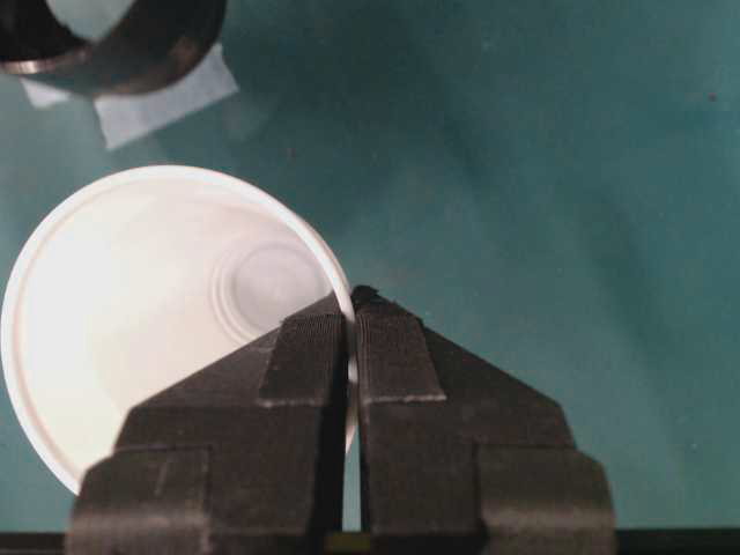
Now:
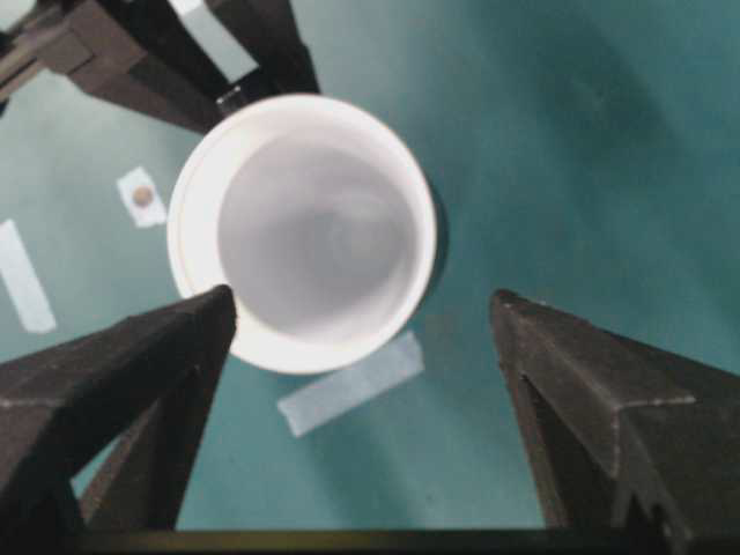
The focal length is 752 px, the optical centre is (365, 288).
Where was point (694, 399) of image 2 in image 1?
on the gripper
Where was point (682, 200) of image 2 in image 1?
[566, 178]
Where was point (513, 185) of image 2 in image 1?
[376, 137]
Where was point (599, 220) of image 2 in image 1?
[471, 191]
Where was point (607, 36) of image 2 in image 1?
out of view
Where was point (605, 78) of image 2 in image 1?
[496, 18]
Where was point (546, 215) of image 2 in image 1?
[410, 178]
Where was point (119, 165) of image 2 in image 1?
out of view
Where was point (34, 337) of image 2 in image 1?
out of view
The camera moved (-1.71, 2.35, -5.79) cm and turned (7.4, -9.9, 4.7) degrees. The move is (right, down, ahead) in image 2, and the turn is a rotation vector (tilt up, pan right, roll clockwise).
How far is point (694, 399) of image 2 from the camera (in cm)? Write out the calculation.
Same point in image 1: it moves with the camera, so can't triangulate
Estimated depth: about 8.8 cm
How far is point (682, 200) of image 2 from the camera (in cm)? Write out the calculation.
Same point in image 1: (566, 178)
Lens distortion: small
Corrected for the turn = (566, 178) rotated by (-7.4, 9.9, -4.7) degrees = (704, 250)
Parallax in y = 250 - 200 = 50 px
Pixels from centre = 250 - 288 = -38 px
Depth = (focal length * move down - pixels from centre * move ahead) / parallax = (752 * 2.35 - (-38) * (-5.79)) / 50 = (1767.2 - 220.02) / 50 = 1547.18 / 50 = 30.9 cm
